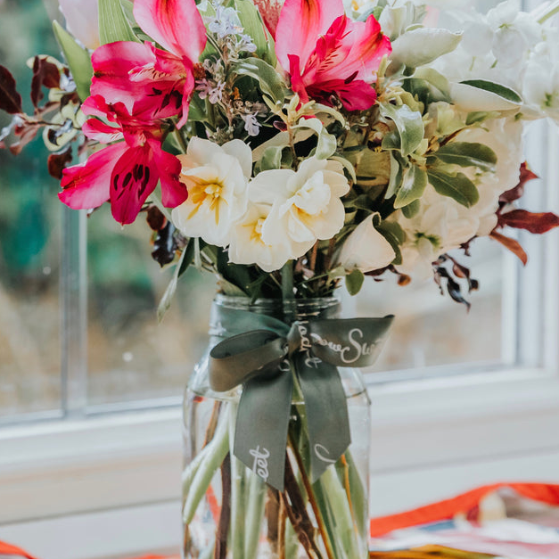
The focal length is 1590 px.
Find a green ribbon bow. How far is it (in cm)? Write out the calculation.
Pixel: (275, 387)
Endpoints: (240, 458), (352, 318)
Apparent span = sqrt((352 - 240)^2 + (458 - 318)^2) = 179 px
Real span: about 8.5 cm
Distance = focal length * real span / apparent span = 1590 * 8.5 / 179 = 75.5 cm
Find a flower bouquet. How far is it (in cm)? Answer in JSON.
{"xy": [295, 188], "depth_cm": 70.5}
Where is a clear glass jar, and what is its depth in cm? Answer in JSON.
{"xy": [267, 528], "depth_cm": 78.1}
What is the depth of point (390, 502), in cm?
100.6
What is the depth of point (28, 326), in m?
1.00
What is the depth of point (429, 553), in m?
0.93
